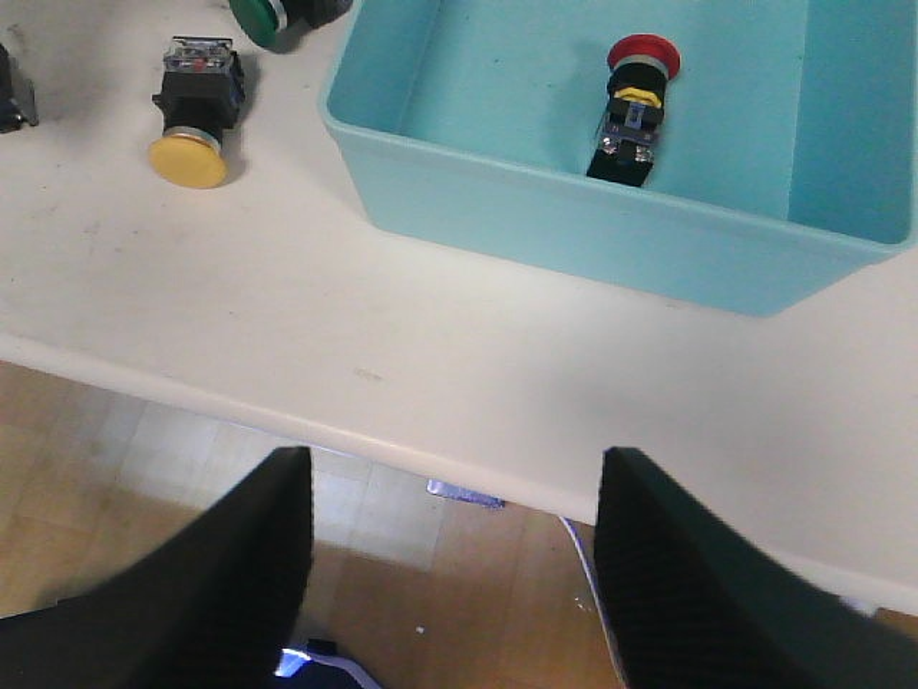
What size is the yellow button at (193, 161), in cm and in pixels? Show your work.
Actual size ~ 3.8 cm
Endpoints: (149, 161), (224, 161)
Size in the image = 224 - 149 = 75 px
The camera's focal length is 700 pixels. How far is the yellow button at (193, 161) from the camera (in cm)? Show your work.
Depth = focal length * actual size / size in the image = 700 * 3.8 / 75 = 35.5 cm
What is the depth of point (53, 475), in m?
1.035
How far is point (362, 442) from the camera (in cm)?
34.4
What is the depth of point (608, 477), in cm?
10.9
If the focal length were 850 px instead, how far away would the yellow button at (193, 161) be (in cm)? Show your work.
Depth = focal length * actual size / size in the image = 850 * 3.8 / 75 = 43.1 cm
